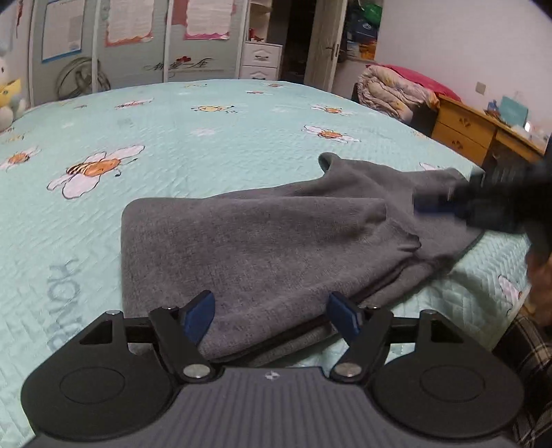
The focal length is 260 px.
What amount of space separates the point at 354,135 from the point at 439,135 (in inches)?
43.25

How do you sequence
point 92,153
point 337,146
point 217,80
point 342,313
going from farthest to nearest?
point 217,80 → point 337,146 → point 92,153 → point 342,313

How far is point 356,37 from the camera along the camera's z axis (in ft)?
6.977

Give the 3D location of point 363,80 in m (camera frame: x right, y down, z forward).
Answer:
(0.656, -1.096, 1.524)

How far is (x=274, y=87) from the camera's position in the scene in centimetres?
118.6

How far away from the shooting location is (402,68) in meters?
1.427

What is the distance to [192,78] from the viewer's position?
6.375 feet

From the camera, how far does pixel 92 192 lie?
284 mm

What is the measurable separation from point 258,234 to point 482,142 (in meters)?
1.522

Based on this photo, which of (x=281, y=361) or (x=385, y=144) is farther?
(x=385, y=144)

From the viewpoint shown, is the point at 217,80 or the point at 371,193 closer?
the point at 371,193

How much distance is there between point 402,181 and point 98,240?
1.280 feet

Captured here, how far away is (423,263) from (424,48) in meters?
2.412

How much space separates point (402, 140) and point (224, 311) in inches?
30.34

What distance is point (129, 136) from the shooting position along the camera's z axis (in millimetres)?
461

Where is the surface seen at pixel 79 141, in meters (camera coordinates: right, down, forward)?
(-0.437, -0.210, 0.435)

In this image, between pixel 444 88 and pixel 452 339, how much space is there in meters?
1.868

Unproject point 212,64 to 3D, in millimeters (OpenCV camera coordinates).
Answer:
(-536, -1532, 1922)

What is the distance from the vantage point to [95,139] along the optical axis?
443mm

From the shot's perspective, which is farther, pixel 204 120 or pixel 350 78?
pixel 350 78

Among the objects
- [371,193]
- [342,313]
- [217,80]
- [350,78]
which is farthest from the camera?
[350,78]

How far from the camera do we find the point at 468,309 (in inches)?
7.97

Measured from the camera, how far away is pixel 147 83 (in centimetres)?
181.6
